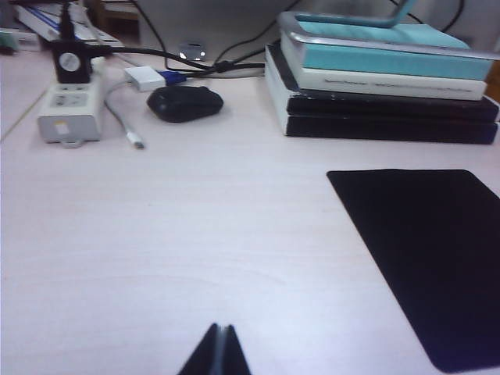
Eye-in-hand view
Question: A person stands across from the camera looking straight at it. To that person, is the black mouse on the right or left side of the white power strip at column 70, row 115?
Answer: left

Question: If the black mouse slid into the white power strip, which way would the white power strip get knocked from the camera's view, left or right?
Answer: left

